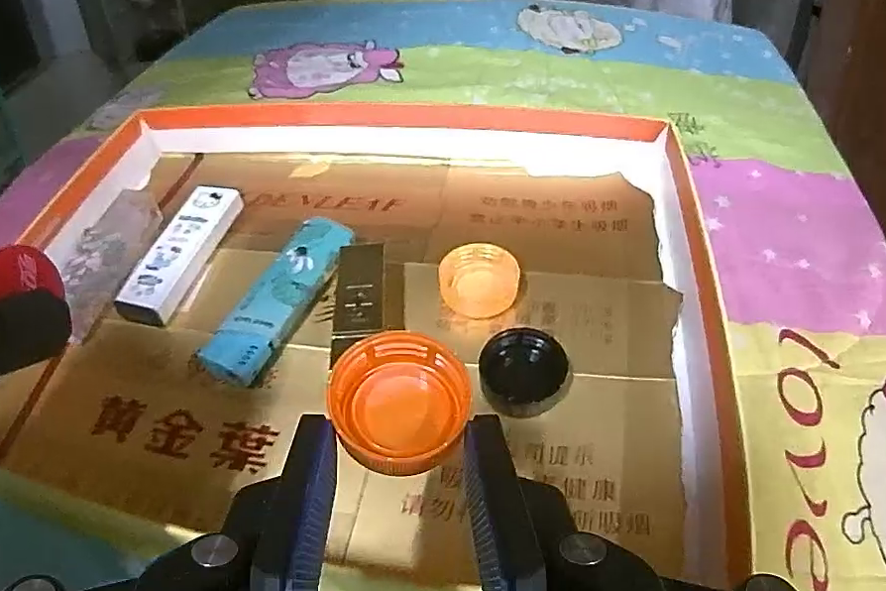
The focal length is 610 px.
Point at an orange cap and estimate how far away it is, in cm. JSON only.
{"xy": [395, 394], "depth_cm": 13.0}
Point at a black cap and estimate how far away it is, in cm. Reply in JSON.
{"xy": [522, 363], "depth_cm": 20.1}
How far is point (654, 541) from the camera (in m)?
0.163
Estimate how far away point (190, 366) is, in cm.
22.7
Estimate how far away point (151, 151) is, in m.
0.344
